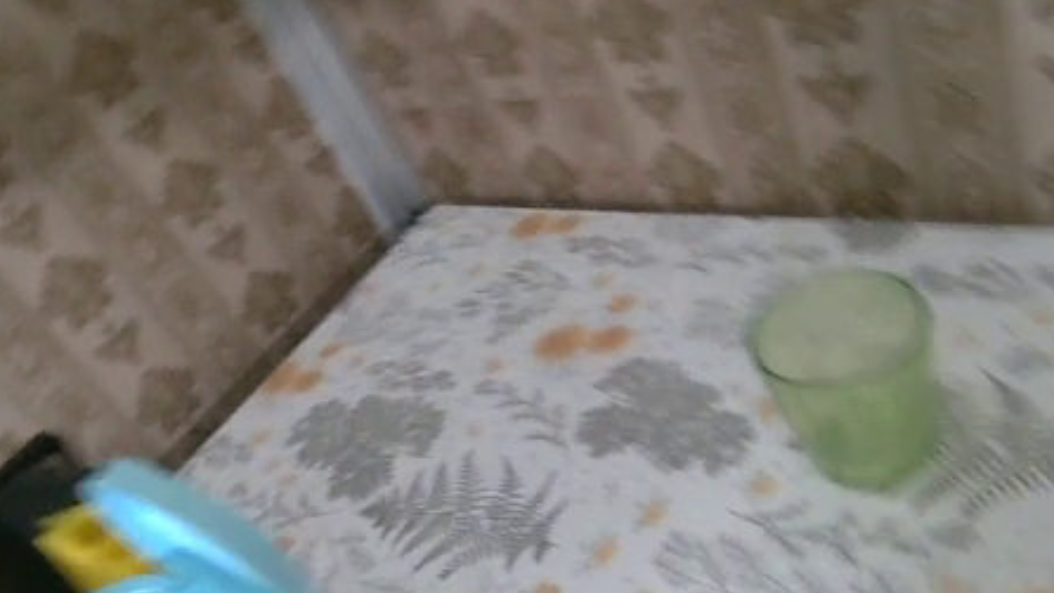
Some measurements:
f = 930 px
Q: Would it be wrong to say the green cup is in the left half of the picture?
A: Yes
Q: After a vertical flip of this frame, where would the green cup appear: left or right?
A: Right
